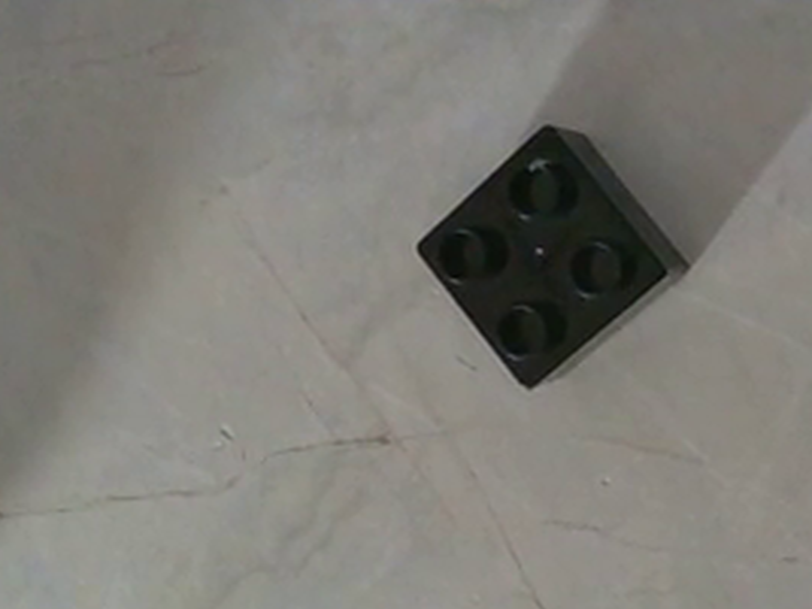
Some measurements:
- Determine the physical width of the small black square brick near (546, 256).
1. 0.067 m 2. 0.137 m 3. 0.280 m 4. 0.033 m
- 4
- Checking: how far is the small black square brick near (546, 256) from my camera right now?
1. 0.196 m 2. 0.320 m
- 1
